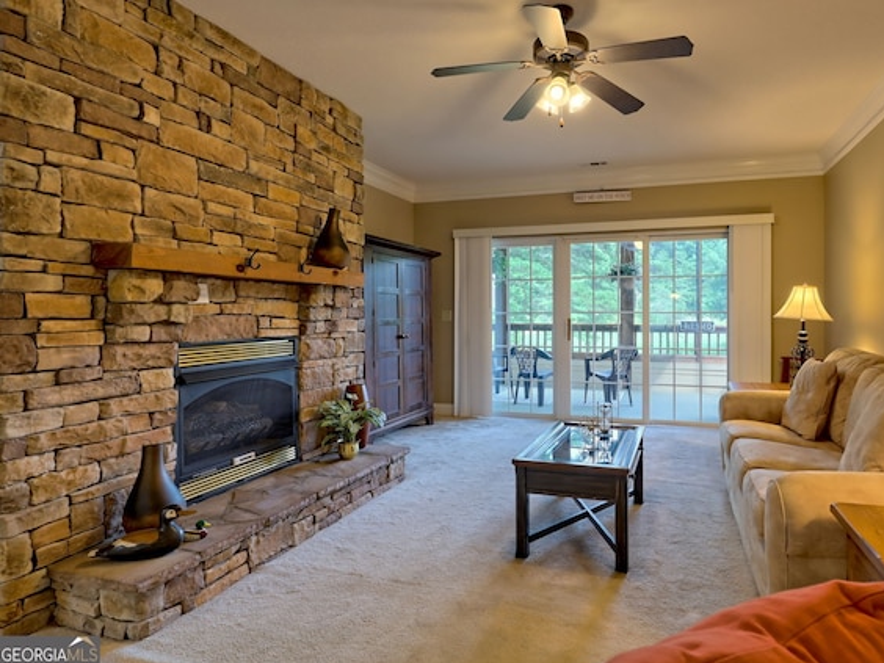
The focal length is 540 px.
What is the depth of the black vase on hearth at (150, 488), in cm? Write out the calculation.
Endpoints: (154, 444), (154, 528)
Actual size ≈ 34.8 cm
Apparent size = 528 - 444 = 84 px
Depth = focal length × actual size / apparent size = 540 × 34.8 / 84 = 223.7 cm
